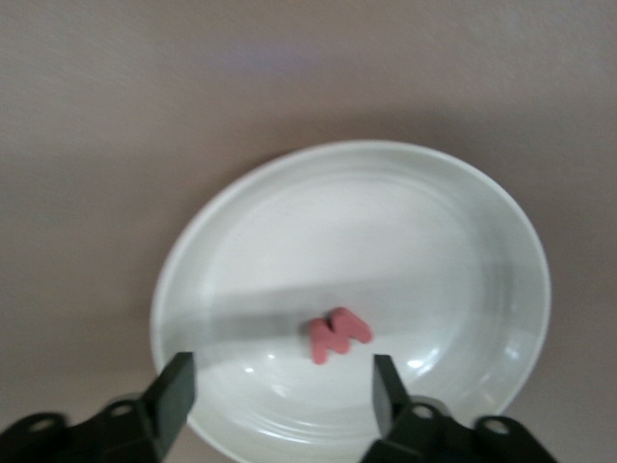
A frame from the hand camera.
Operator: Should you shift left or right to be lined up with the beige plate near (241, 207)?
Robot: Left.
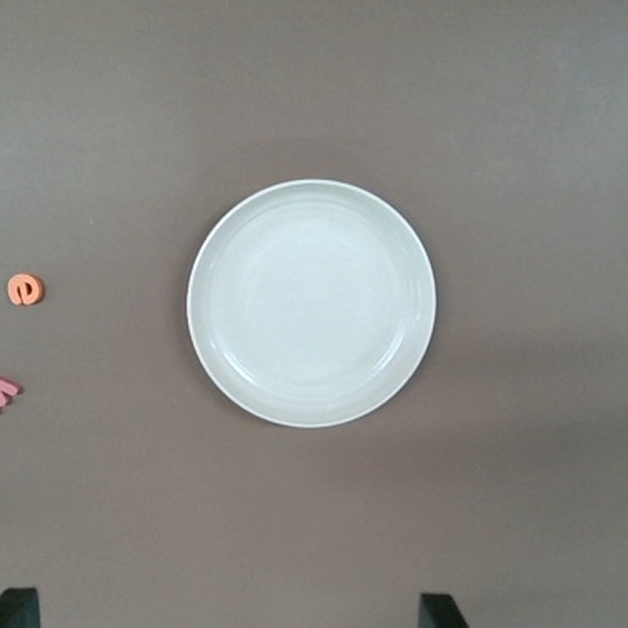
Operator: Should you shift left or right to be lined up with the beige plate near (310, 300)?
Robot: Right.
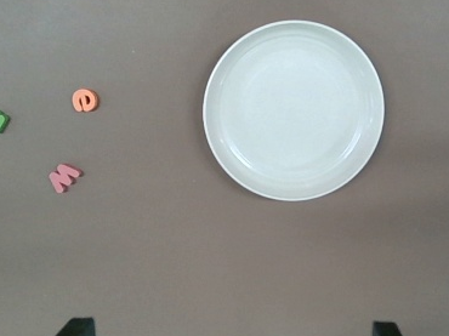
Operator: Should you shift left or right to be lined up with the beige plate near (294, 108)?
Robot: Right.
